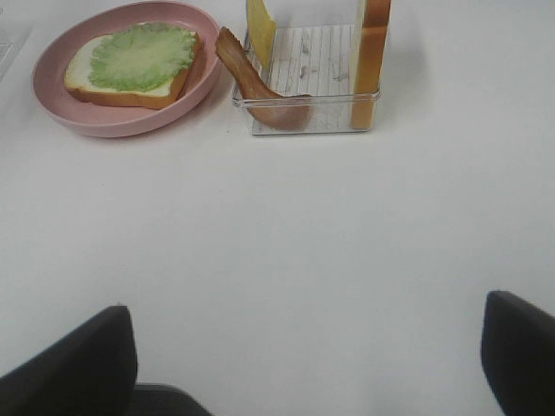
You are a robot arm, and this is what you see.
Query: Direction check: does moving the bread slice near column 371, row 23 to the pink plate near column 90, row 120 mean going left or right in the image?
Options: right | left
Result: left
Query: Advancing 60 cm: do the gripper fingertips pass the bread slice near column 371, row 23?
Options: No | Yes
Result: Yes
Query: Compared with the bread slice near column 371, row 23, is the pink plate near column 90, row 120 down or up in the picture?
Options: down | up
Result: down
